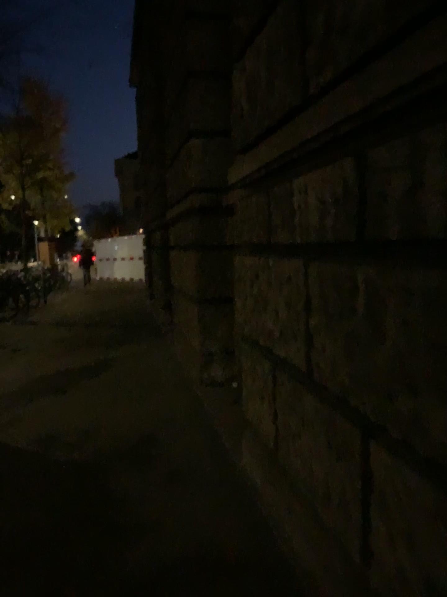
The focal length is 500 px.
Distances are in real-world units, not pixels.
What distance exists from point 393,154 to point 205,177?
3376mm

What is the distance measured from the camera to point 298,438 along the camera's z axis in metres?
2.08

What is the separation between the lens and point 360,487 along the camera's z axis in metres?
1.53

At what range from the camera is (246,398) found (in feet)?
9.36

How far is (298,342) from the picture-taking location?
2041 millimetres

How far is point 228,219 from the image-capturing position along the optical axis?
4336 millimetres

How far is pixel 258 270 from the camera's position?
260cm

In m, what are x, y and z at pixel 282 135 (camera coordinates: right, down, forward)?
(0.22, -0.59, 1.87)

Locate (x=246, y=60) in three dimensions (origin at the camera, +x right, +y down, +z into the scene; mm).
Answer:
(122, -1164, 2518)

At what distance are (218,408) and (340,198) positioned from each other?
9.07ft

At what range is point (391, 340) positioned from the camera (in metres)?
1.31

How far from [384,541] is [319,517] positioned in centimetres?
55

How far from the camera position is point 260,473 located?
2.67m

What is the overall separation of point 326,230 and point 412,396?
2.24 feet

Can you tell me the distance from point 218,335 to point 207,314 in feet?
0.76

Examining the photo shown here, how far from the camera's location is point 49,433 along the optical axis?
3689 millimetres

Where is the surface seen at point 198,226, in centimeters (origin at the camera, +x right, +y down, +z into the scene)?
(-23, -61, 463)

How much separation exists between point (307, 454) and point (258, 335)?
0.77 metres
